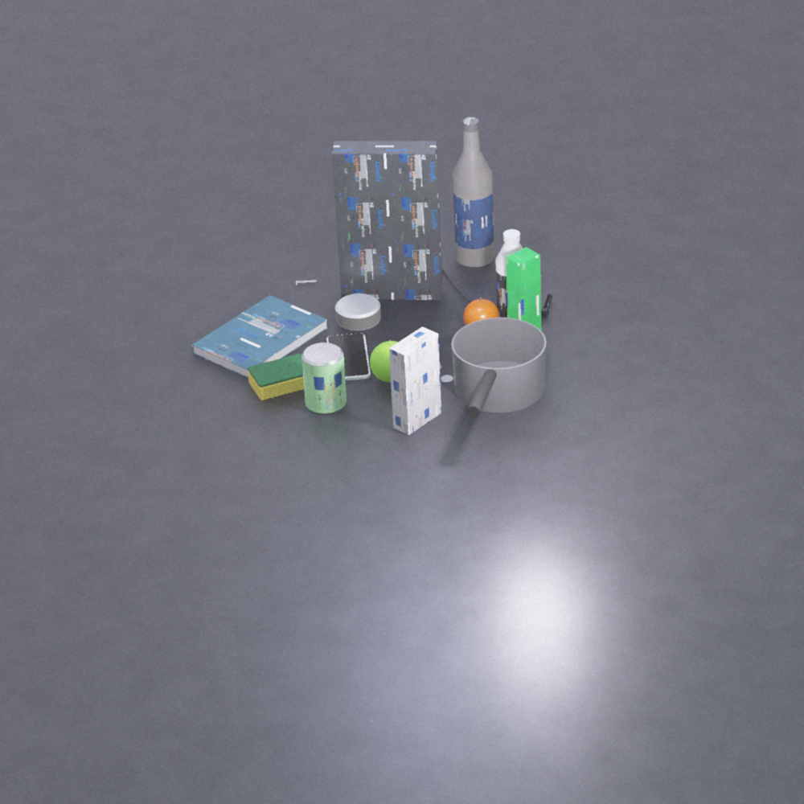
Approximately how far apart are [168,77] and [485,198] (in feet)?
3.652

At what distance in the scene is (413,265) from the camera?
4.808m

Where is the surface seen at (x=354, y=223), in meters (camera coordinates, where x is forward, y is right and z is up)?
(4.766, -0.090, 0.335)

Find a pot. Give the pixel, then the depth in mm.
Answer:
(498,365), 4644 mm

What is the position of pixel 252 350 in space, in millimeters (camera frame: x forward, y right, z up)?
(4695, -278, 96)

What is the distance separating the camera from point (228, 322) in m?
4.778

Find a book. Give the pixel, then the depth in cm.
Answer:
(260, 335), 473.5 cm

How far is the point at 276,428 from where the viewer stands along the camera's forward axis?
4.513 meters

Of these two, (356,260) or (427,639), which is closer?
(427,639)

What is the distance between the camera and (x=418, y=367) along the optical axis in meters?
4.428

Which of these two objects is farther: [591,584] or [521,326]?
[521,326]

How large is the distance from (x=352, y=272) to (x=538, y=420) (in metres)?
0.548

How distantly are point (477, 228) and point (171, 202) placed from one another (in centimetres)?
69.8

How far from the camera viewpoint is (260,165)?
532.0cm

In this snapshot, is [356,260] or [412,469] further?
[356,260]

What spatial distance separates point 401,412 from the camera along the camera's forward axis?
446.2 centimetres

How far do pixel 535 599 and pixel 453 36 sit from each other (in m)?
2.058

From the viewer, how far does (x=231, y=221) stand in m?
5.131

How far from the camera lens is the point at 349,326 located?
476.2 cm
